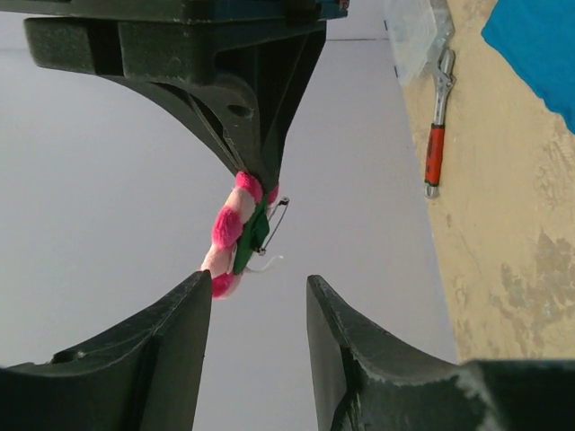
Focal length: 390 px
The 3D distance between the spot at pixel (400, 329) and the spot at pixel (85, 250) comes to 58 centimeters.
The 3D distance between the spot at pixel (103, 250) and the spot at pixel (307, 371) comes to 42 centimeters.
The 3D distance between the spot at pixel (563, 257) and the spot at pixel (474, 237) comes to 17 centimeters.
